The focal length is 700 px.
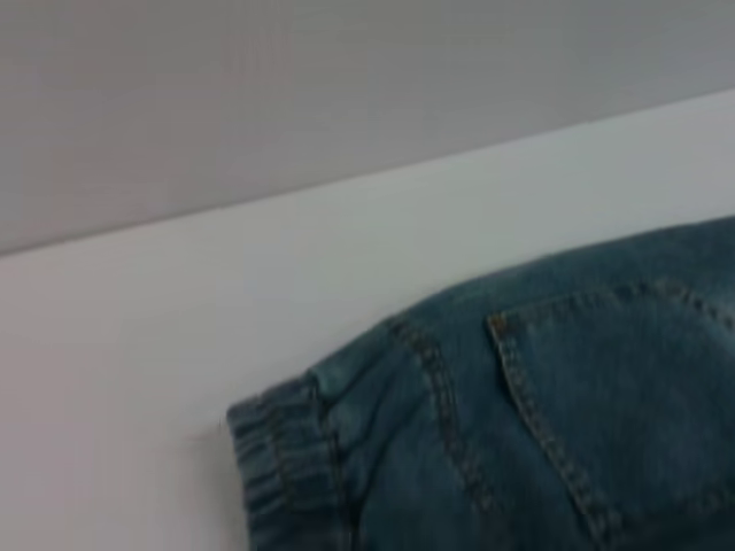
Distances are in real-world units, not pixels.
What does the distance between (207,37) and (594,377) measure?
9.67 inches

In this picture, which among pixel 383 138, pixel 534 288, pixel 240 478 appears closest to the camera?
pixel 240 478

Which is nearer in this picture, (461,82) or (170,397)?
(170,397)

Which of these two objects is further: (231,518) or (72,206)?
(72,206)

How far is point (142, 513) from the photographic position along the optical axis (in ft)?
0.97

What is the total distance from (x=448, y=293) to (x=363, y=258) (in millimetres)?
62

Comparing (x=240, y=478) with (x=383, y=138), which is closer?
(x=240, y=478)

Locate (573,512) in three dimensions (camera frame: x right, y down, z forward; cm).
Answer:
(8.6, 9.5, 28.5)

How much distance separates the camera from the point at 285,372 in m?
0.34

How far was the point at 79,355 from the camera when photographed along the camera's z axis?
0.35m

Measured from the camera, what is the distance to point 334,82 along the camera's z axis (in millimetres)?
385

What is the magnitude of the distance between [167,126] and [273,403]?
0.17 m

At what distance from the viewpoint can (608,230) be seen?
1.316ft

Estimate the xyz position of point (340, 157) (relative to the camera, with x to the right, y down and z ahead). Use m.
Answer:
(-0.012, -0.074, 0.426)

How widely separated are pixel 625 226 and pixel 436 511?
20.9 centimetres

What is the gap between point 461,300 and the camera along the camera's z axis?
13.59 inches

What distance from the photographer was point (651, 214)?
0.41 meters

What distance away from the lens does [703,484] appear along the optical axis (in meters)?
0.29

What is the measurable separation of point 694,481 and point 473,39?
9.95 inches

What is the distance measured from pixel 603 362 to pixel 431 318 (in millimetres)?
83

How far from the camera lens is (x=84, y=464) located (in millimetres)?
312

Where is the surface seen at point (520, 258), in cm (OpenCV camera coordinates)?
(8.9, -1.1, 38.9)

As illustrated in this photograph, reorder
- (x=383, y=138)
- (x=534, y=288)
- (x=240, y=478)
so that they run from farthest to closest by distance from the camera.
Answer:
(x=383, y=138) > (x=534, y=288) > (x=240, y=478)
